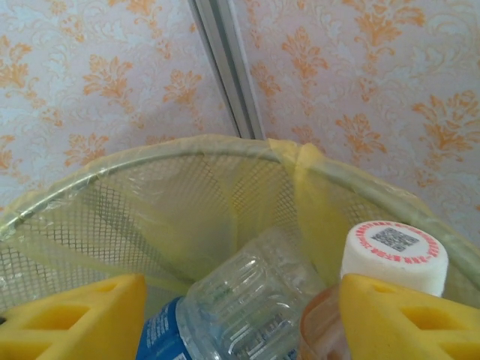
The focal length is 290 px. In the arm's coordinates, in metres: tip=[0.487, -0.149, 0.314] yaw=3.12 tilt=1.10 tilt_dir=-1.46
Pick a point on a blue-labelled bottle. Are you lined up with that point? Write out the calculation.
Blue-labelled bottle: pixel (240, 307)
Where the gripper would land if it went straight down: (275, 322)
Offset right in the image ≈ -0.017 m
Offset up in the image ≈ 0.008 m
Image right, in the arm's axes = (cos(yaw), sin(yaw)) = (cos(3.12), sin(3.12)) = (-1.000, 0.022)
Image up, in the arm's axes = (-sin(yaw), cos(yaw)) = (-0.022, -1.000)
Move = offset right × image right + offset up × image up = -0.017 × (-1.000, 0.022) + 0.008 × (-0.022, -1.000) = (0.017, -0.008) m
Target = tip + move = (0.487, -0.149) + (0.017, -0.008) = (0.504, -0.157) m
Distance to move = √(0.017² + (-0.008)²) = 0.019 m
Lined up (within 0.02 m)? 0.019 < 0.02, so yes
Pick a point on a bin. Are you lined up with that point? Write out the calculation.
Bin: pixel (188, 150)
Where the gripper would land if it went straight down: (275, 322)
Offset right in the image ≈ -0.032 m
Offset up in the image ≈ 0.072 m
Image right, in the arm's axes = (cos(yaw), sin(yaw)) = (cos(3.12), sin(3.12)) = (-1.000, 0.022)
Image up, in the arm's axes = (-sin(yaw), cos(yaw)) = (-0.022, -1.000)
Move = offset right × image right + offset up × image up = -0.032 × (-1.000, 0.022) + 0.072 × (-0.022, -1.000) = (0.030, -0.073) m
Target = tip + move = (0.487, -0.149) + (0.030, -0.073) = (0.517, -0.222) m
Distance to move = √(0.030² + (-0.073)²) = 0.079 m
Lined up (within 0.02 m)? 0.079 ≥ 0.02, so no
